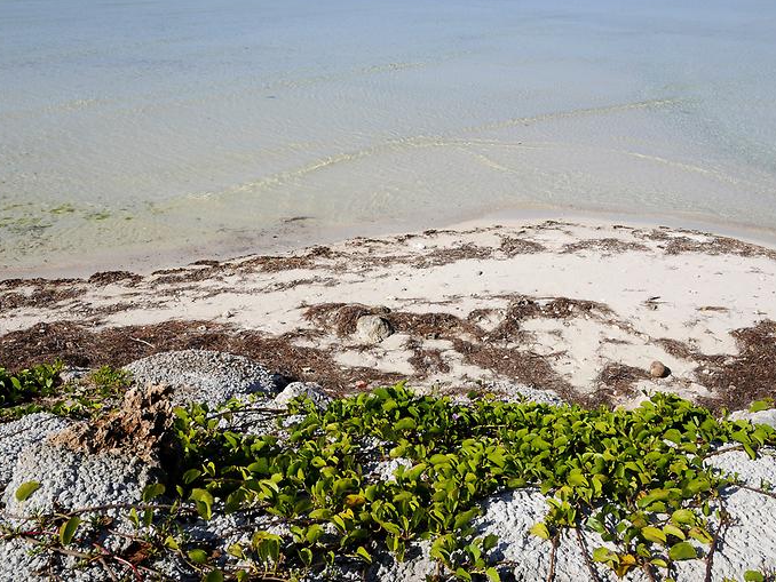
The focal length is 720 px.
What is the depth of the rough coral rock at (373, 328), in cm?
666.8
